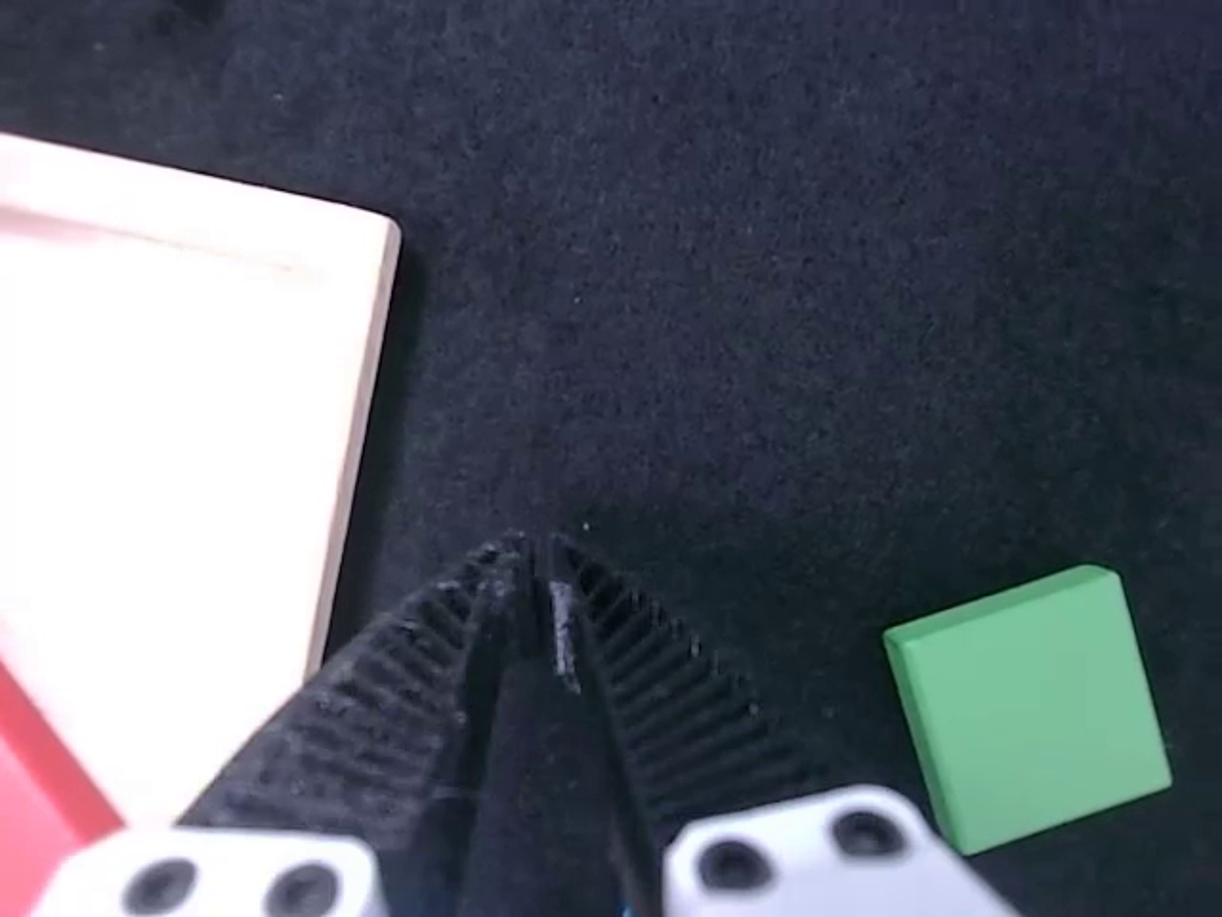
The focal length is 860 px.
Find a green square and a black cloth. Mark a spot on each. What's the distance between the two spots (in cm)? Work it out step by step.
Green square: pixel (1024, 692), depth: about 13.1 cm
Black cloth: pixel (812, 304), depth: about 13.7 cm
Gap in the image plane: about 6.6 cm
Depth gap = 13.7 - 13.1 = 0.6 cm
Distance = sqrt(gap in the image plane^2 + depth gap^2) = sqrt(6.6^2 + 0.6^2) = 6.6 cm
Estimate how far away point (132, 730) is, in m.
0.13
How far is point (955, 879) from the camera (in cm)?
7.4
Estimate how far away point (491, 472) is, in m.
0.14
